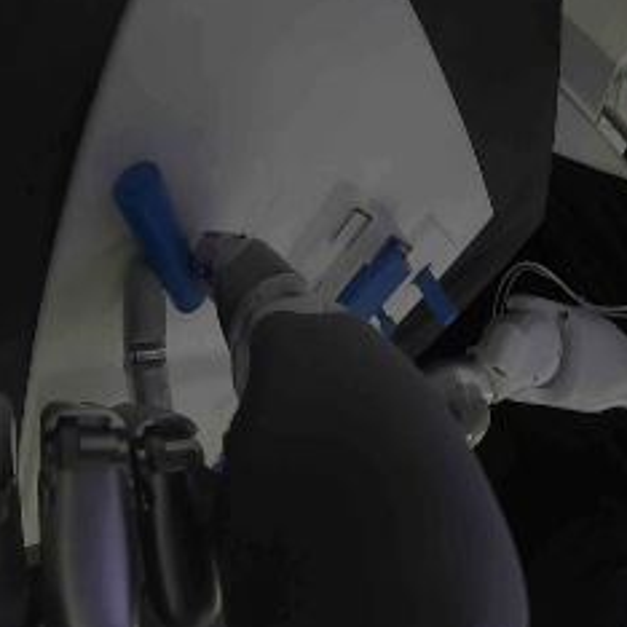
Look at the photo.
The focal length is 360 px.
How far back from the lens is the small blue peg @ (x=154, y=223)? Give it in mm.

Along the camera's viewing axis, the small blue peg @ (x=154, y=223) is 98 mm out.

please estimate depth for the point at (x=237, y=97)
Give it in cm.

The point at (x=237, y=97) sits 10.4 cm from the camera.

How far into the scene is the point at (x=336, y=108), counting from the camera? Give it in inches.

In this image, the depth of the point at (x=336, y=108) is roughly 5.3 in.

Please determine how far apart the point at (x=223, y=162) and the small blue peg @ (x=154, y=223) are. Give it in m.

The distance from the point at (x=223, y=162) to the small blue peg @ (x=154, y=223) is 0.032 m.

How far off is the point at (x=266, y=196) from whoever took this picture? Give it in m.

From where the picture was taken, the point at (x=266, y=196) is about 0.143 m away.

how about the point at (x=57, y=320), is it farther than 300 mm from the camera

Nope

